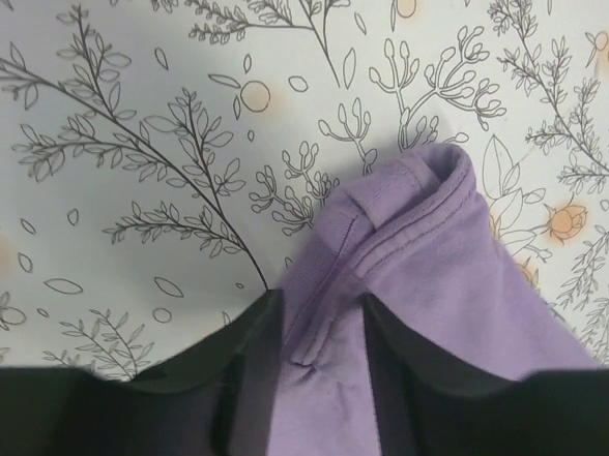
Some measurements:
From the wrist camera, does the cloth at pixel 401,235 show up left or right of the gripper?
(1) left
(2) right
(2) right
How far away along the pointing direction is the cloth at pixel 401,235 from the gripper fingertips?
0.016 metres
